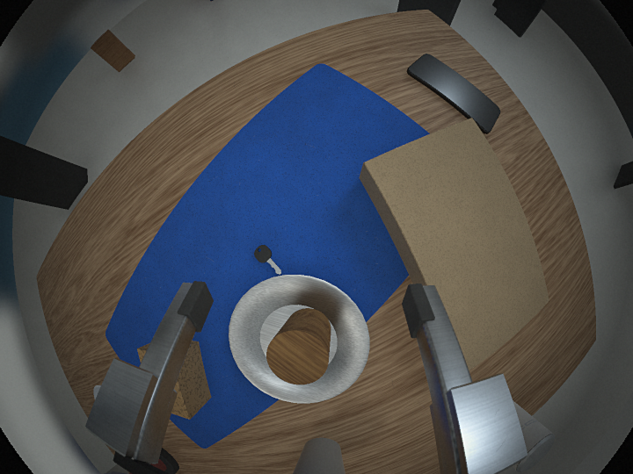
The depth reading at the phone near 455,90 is twenty-four centimetres.
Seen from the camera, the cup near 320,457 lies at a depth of nineteen centimetres.
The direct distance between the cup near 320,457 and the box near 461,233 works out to thirty centimetres.
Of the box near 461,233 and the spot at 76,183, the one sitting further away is the spot at 76,183.
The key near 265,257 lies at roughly twenty-five centimetres from the camera.
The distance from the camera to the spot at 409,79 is twenty-six centimetres.
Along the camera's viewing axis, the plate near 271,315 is twenty-five centimetres out.
